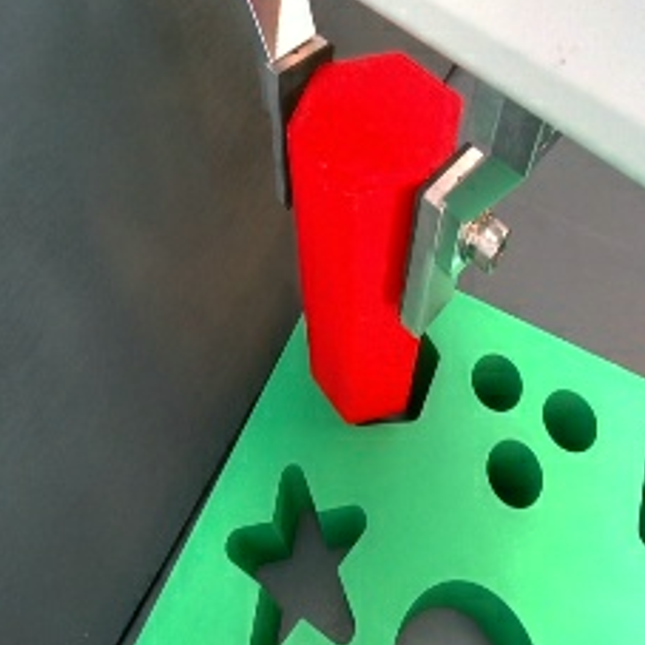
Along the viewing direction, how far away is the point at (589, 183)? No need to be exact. approximately 31cm
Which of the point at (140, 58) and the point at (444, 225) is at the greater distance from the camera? the point at (140, 58)
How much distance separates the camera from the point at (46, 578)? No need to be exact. approximately 19cm
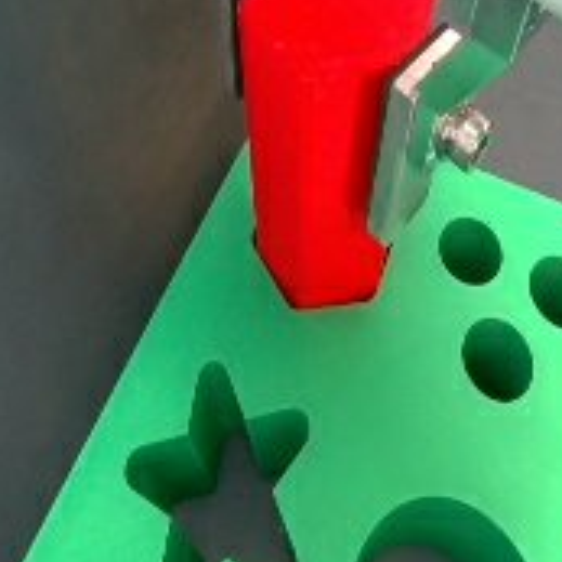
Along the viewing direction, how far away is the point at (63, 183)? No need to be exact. approximately 20cm
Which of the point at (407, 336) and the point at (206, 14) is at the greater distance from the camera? the point at (206, 14)
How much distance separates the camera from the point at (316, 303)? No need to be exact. approximately 16cm
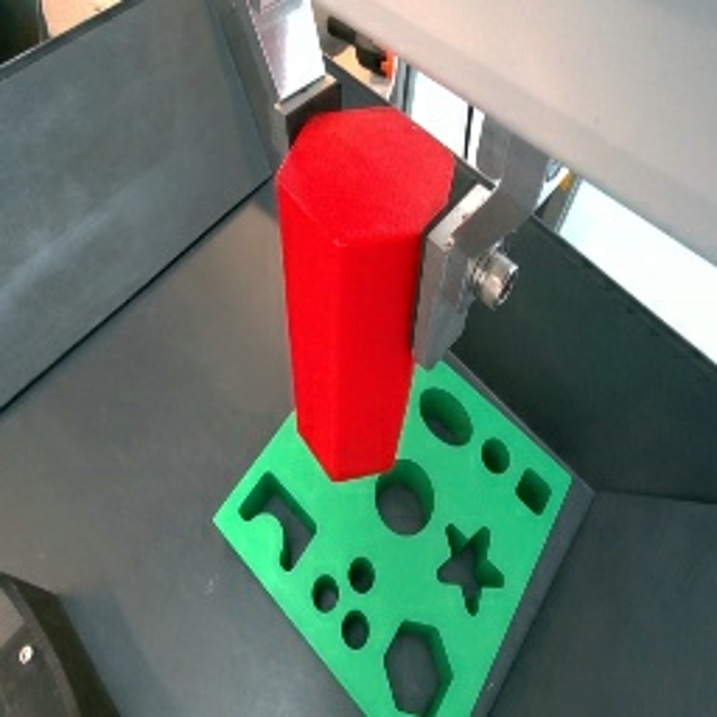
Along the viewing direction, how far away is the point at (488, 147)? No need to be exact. approximately 11cm
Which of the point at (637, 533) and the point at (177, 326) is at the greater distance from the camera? the point at (177, 326)
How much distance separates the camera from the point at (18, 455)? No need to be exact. approximately 44cm
